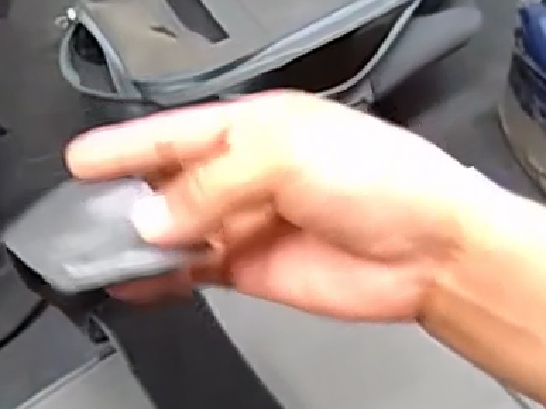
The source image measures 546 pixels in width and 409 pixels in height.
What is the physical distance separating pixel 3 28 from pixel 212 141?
55.0 cm

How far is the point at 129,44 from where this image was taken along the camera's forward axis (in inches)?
25.97

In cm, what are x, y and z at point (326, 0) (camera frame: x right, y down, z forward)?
(3.7, -13.7, 57.6)

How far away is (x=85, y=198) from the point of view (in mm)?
308

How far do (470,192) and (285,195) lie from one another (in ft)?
0.18

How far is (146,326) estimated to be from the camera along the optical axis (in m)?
0.42

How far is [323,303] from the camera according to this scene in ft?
0.90

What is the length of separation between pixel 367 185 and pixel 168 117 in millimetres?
88

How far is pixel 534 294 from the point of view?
246 mm

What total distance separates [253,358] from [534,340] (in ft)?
0.73

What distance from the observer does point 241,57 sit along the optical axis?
558 mm

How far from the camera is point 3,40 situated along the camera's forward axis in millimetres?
774

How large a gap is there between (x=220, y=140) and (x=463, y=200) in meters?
0.09

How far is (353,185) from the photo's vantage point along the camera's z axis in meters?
0.25

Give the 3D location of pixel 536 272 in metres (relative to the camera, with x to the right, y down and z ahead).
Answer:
(0.078, 0.020, 0.244)

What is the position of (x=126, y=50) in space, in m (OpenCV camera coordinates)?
(-0.109, -0.116, 0.660)

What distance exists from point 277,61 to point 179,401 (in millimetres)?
243

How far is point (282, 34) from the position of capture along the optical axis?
56.5 cm
